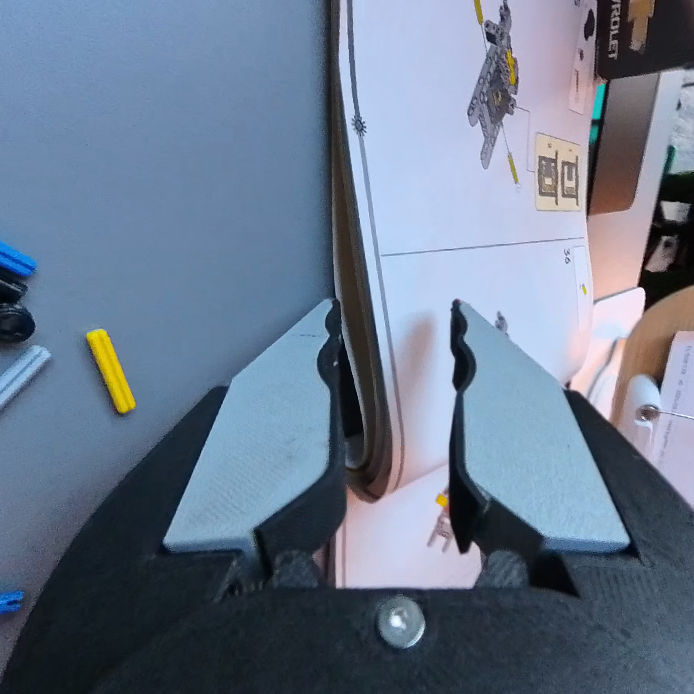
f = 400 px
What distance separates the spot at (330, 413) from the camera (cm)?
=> 8.8 cm or so.
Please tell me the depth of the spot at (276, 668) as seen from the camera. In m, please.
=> 0.048 m.
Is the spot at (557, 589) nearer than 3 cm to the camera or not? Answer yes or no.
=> no
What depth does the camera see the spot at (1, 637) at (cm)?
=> The spot at (1, 637) sits about 12.0 cm away.
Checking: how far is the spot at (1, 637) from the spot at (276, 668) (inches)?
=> Estimated: 4.6 in.
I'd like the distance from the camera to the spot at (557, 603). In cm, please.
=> I'd say 4.9 cm.
